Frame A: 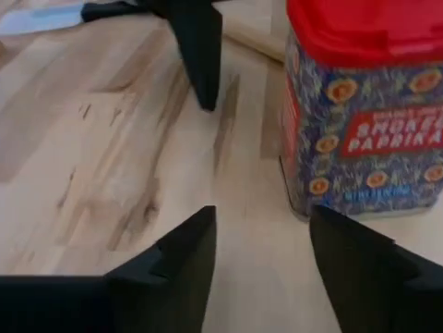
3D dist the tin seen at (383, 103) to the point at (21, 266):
6.2 inches.
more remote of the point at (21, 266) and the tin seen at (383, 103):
The point at (21, 266).
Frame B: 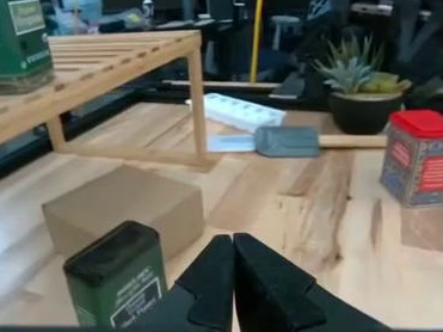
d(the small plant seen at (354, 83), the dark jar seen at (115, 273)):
18.5 inches.
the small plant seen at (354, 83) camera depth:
22.7 inches.
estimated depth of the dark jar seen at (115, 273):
8.8 inches.
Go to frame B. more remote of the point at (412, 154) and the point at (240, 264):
The point at (412, 154).
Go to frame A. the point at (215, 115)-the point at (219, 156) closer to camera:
The point at (219, 156).
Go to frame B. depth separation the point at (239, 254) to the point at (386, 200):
13.6 inches.
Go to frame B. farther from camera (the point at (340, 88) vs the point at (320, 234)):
The point at (340, 88).
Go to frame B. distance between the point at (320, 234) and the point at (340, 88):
11.4 inches.
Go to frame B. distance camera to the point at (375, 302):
11.8 inches.
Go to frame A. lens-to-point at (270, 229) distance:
5.2 inches.
